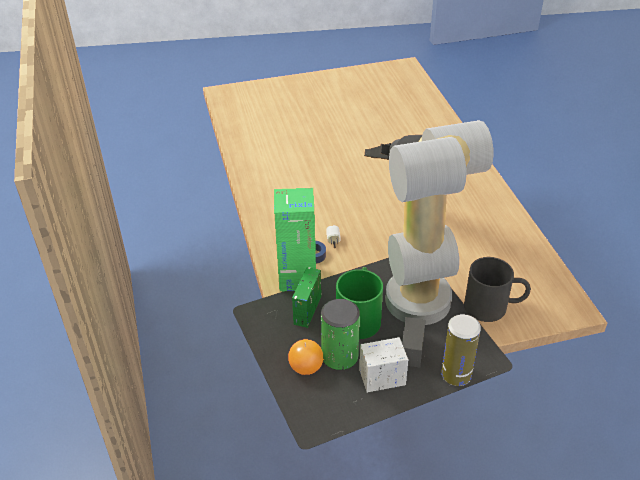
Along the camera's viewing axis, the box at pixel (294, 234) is 1.44 metres out.
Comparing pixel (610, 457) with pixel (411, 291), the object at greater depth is pixel (610, 457).
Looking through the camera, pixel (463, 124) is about 1.42 metres away.
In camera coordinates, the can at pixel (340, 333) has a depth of 1.32 metres.
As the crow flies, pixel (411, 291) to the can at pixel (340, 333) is 0.20 metres.
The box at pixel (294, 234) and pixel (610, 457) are 1.10 metres apart.
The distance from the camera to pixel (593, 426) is 2.04 metres.
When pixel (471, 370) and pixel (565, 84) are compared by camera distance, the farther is pixel (565, 84).
